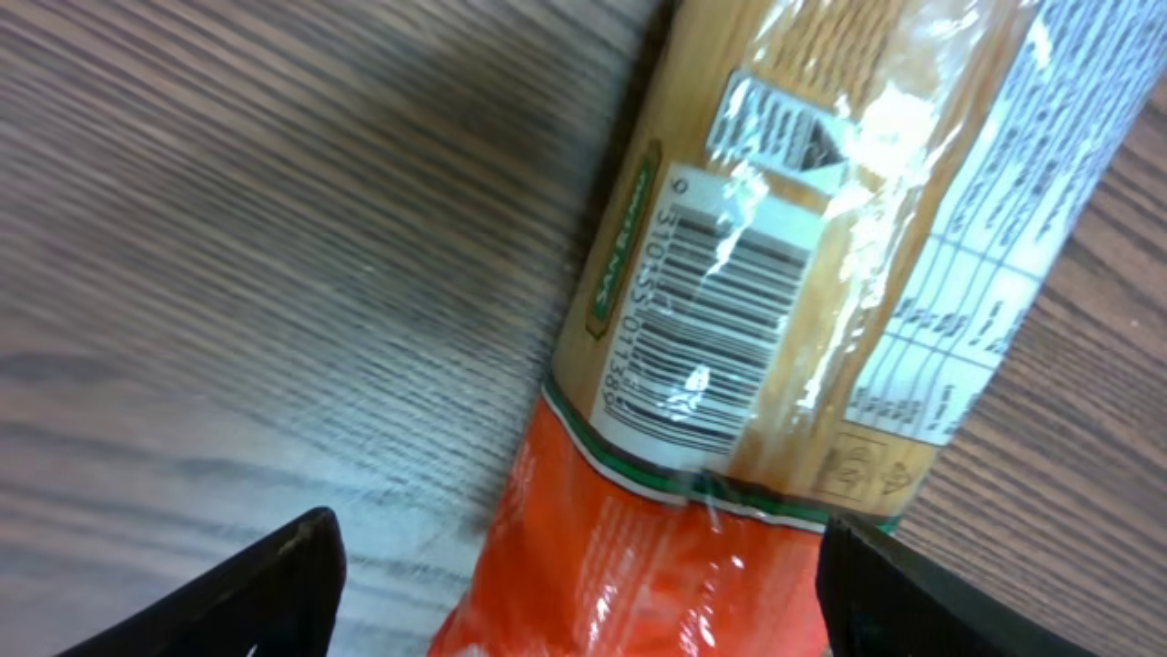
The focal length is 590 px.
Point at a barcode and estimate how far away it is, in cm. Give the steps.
Location: (706, 327)
Edge pixels: (663, 440), (738, 226)
Span in the image = √((738 − 663)² + (440 − 226)²) = 227 px
Physical span ≈ 3.8 cm
Depth = focal length × physical span / span in the image = 590 × 3.8 / 227 = 9.9 cm
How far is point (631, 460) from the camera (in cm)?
10.5
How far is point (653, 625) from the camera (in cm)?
11.1
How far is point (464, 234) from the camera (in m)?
0.127
